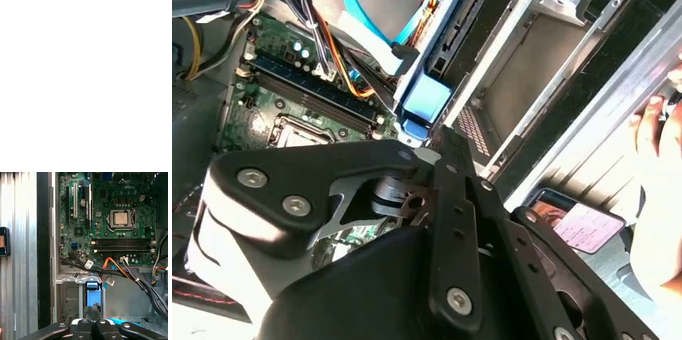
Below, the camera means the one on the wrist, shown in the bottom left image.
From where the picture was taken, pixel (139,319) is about 367 mm away.
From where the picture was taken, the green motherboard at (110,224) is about 355 mm away.
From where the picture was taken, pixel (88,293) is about 218 mm away.
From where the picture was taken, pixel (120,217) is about 355 mm away.
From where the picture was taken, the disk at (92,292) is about 219 mm away.
